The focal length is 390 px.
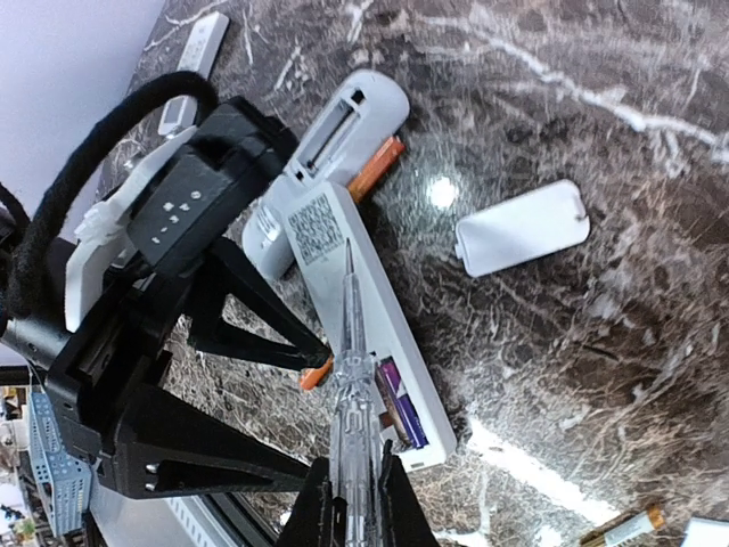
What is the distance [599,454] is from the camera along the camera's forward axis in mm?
133

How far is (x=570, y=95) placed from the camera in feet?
0.491

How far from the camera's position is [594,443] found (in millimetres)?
136

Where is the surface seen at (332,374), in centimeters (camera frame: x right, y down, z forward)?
(-1.3, 5.9, 22.3)

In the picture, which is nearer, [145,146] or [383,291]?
[383,291]

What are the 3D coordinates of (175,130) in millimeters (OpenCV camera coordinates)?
(-165, -134, 321)

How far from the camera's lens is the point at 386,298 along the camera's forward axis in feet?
0.588

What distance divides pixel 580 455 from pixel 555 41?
0.640ft

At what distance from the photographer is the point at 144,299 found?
12.9cm

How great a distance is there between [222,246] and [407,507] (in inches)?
5.55

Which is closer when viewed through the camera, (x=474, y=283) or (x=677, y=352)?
(x=677, y=352)

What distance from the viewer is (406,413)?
17.0 centimetres

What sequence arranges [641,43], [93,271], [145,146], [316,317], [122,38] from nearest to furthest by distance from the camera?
[93,271] < [641,43] < [316,317] < [145,146] < [122,38]

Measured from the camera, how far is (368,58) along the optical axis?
22.1 cm

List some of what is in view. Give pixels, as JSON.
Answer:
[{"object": "clear pick", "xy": [350, 343]}]

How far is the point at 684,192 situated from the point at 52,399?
0.797 feet

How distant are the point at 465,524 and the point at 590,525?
64 millimetres

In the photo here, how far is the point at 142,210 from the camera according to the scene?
0.288ft
